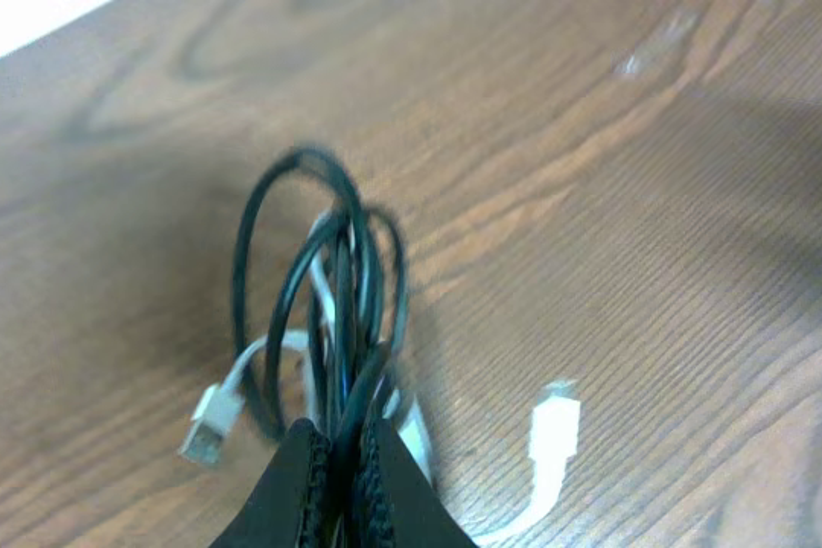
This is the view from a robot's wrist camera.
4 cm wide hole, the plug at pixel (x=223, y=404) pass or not Yes
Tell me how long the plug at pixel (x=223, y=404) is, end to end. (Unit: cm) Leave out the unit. 4.1
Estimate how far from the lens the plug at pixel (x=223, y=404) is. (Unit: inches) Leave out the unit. 10.9
